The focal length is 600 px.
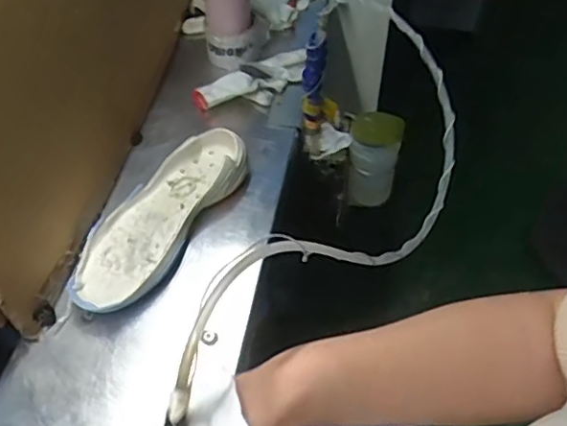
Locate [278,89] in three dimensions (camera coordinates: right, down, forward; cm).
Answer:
(-0.8, -18.0, 88.0)

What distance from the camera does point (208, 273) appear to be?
2.263ft

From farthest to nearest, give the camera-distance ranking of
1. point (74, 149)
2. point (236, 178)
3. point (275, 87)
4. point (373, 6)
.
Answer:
point (373, 6), point (275, 87), point (236, 178), point (74, 149)

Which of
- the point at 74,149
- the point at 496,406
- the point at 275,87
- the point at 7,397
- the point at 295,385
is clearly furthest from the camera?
the point at 275,87

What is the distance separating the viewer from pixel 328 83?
1269mm

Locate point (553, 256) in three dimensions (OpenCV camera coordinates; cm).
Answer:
(77.2, 12.5, 176.7)

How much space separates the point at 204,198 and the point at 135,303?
15.8cm

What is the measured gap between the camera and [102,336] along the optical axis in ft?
2.085

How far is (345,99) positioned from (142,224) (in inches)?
27.38

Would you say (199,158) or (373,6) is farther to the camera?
(373,6)

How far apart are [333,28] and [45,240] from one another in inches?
27.67

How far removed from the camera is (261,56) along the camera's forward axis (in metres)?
0.918

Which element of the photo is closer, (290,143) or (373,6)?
(290,143)

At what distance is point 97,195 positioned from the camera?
2.407 feet

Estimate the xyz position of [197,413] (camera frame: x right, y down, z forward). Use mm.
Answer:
(-43, 99, 297)

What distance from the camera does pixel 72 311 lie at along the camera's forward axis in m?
0.648

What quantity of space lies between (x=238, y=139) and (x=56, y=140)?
0.227m

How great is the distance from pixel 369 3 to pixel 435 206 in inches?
25.46

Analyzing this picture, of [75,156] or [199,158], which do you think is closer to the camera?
[75,156]

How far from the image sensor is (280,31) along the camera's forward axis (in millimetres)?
986

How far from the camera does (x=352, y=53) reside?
1173mm

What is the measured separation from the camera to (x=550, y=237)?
5.646 ft

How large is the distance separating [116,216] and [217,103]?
0.790 ft
